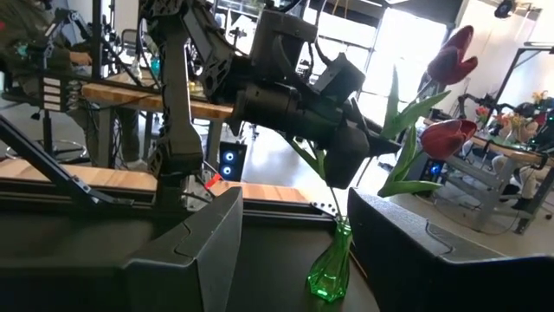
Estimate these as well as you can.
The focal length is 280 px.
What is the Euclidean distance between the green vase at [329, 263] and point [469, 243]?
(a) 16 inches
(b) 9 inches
a
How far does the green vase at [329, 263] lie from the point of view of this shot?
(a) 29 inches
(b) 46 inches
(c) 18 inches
c
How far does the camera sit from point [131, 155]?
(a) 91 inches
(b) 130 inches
a
